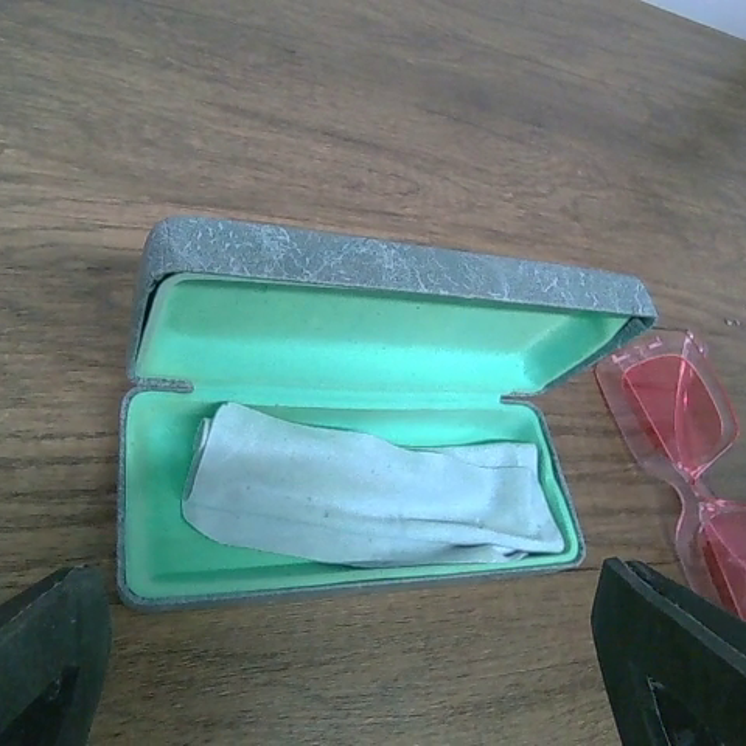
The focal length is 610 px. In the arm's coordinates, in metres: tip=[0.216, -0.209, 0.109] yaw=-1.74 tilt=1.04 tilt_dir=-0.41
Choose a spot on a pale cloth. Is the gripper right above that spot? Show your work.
Pale cloth: at (358, 498)
Spot straight below the gripper: (219, 672)
Gap right in the image ~ 0.039 m
Gap up in the image ~ 0.053 m
Image right, in the arm's axes = (cos(yaw), sin(yaw)) = (cos(-1.74), sin(-1.74)) = (-0.168, -0.986)
Image up, in the arm's axes = (-sin(yaw), cos(yaw)) = (0.986, -0.168)
Move = gap right * image right + gap up * image up = 0.039 * (-0.168, -0.986) + 0.053 * (0.986, -0.168) = (0.046, -0.047) m
Target = tip + move = (0.216, -0.209) + (0.046, -0.047) = (0.262, -0.256) m
Length of the move = sqrt(0.046**2 + (-0.047)**2) = 0.066 m
Lined up (within 0.02 m)? 0.066 >= 0.02, so no
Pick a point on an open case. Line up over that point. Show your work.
Open case: at (373, 288)
Spot straight below the gripper: (219, 672)
Gap right in the image ~ 0.012 m
Gap up in the image ~ 0.078 m
Image right, in the arm's axes = (cos(yaw), sin(yaw)) = (cos(-1.74), sin(-1.74)) = (-0.168, -0.986)
Image up, in the arm's axes = (-sin(yaw), cos(yaw)) = (0.986, -0.168)
Move = gap right * image right + gap up * image up = 0.012 * (-0.168, -0.986) + 0.078 * (0.986, -0.168) = (0.075, -0.025) m
Target = tip + move = (0.216, -0.209) + (0.075, -0.025) = (0.291, -0.234) m
Length of the move = sqrt(0.075**2 + (-0.025)**2) = 0.079 m
Lined up before moving (within 0.02 m)? 0.079 >= 0.02, so no
